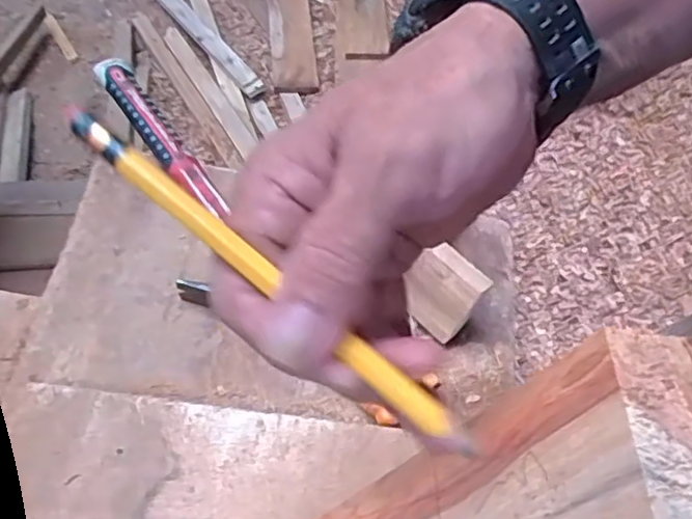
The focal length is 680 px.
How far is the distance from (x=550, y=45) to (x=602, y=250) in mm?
1181

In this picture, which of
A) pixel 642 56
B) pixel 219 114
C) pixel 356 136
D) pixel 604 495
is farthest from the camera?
pixel 219 114

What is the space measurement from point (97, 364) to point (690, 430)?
0.491m

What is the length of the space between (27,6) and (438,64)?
1865 mm

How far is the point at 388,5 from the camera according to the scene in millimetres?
1723

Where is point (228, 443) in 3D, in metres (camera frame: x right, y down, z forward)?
(-0.090, 0.142, 0.520)

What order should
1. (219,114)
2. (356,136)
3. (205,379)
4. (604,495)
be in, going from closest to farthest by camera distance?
(604,495)
(356,136)
(205,379)
(219,114)

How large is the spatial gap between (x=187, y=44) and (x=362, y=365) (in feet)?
5.436

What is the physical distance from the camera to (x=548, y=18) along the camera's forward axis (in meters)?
0.225

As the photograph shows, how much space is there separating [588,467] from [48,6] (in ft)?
6.139

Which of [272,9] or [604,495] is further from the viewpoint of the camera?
[272,9]

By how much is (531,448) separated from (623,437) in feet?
0.131

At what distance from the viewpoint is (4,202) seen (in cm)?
124.5

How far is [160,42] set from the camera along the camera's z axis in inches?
66.94

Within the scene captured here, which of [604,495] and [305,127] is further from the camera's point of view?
[305,127]

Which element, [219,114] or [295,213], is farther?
[219,114]

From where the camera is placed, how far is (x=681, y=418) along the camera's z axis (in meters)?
0.170

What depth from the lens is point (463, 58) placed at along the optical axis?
20.7 centimetres

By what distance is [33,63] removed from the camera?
1.634m

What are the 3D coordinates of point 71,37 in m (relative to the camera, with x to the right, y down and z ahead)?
(-0.689, -0.555, 1.691)

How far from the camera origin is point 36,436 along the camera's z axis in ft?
1.675

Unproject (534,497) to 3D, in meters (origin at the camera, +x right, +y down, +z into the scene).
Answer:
(0.055, 0.070, 0.198)

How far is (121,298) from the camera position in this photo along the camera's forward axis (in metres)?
0.592
